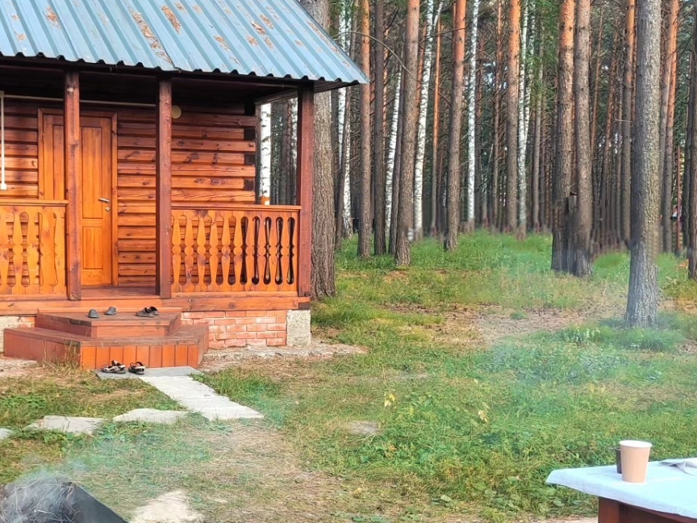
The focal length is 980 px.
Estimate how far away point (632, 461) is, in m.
3.27
